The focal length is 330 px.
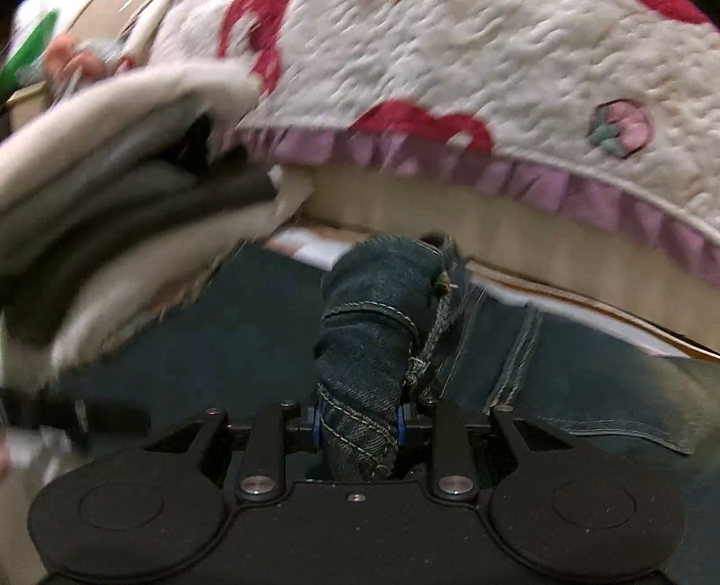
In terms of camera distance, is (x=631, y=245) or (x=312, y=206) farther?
(x=312, y=206)

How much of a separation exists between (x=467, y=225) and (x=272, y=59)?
0.324 m

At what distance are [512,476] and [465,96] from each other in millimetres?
342

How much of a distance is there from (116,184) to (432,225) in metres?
0.341

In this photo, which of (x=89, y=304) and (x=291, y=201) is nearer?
(x=89, y=304)

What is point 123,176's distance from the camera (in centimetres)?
21.7

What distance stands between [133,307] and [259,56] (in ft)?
1.193

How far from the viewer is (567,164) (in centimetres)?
25.5

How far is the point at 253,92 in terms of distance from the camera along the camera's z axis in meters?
0.293

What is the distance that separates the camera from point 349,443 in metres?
0.099

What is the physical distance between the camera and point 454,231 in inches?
14.48

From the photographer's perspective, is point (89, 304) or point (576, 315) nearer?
point (89, 304)

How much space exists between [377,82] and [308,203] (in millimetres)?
196

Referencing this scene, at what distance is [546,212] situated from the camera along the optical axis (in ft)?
0.977

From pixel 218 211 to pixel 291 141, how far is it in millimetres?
131

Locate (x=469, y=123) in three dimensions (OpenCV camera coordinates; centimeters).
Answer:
(11.8, -19.3, 28.4)

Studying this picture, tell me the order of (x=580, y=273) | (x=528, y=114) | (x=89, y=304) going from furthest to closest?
(x=580, y=273)
(x=528, y=114)
(x=89, y=304)

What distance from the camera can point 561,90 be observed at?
21.9 centimetres

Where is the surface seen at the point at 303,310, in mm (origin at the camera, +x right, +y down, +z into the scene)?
(-43, -1, 279)

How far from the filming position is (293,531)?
46 mm

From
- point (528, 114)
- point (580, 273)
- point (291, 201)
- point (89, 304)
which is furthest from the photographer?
point (291, 201)

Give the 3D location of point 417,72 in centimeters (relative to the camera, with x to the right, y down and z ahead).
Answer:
(6.7, -25.2, 27.6)

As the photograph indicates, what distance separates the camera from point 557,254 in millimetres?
313
